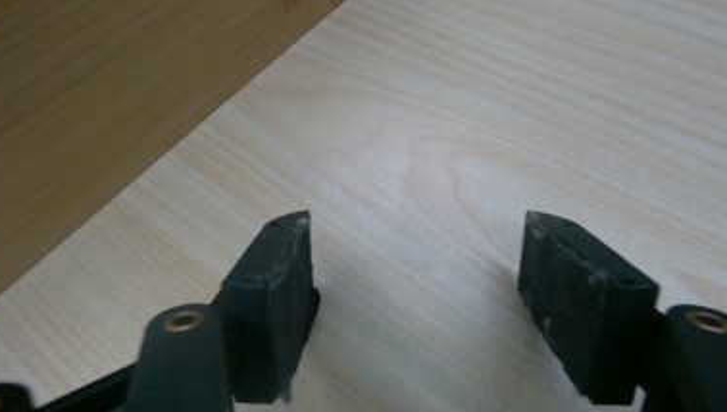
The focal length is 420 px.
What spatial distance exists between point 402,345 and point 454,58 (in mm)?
106

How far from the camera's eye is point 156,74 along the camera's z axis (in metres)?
0.123

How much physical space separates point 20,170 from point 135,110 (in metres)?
0.032

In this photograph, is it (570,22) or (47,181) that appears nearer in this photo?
(47,181)

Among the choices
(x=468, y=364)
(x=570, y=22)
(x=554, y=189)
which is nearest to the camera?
(x=468, y=364)

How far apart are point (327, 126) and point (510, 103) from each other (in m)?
0.062

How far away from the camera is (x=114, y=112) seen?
0.119 metres

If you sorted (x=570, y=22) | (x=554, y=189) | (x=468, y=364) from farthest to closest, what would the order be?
(x=570, y=22)
(x=554, y=189)
(x=468, y=364)

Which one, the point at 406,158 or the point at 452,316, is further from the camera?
the point at 406,158

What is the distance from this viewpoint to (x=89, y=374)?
0.340 feet

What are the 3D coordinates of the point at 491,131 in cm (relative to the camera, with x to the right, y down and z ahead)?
(4.2, -2.4, 13.5)

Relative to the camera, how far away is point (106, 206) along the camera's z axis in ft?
0.426

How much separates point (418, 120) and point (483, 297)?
63 millimetres

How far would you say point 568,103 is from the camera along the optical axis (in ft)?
0.456

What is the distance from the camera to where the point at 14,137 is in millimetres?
102

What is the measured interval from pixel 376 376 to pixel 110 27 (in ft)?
0.355

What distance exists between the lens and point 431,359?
9.9cm

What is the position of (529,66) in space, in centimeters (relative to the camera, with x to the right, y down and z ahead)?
(6.0, -5.0, 14.9)

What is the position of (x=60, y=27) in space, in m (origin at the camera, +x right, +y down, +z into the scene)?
(-0.069, -0.041, 0.099)

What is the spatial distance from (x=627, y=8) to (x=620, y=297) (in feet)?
0.501

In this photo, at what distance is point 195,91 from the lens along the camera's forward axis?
13.7 cm

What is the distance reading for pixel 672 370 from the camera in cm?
5.5

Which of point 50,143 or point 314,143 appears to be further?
point 314,143
